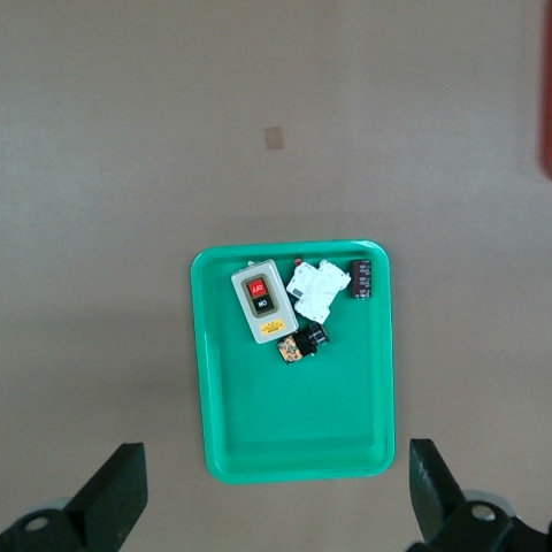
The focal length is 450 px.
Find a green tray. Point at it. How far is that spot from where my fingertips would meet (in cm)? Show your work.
Where the fingertips would meet: pixel (280, 449), depth: about 16.4 cm
Green tray: pixel (311, 419), depth: about 64.2 cm
Forward = object depth - fingertip depth = 64.2 - 16.4 = 47.8 cm
Right of the fingertips: about 1.4 cm
Down from the fingertips: about 13.7 cm
Distance = sqrt(forward^2 + right^2 + down^2) = sqrt(47.8^2 + 1.4^2 + 13.7^2) = 49.7 cm
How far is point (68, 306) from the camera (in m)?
0.617
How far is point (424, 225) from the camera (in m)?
0.613
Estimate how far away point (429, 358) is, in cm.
63.6
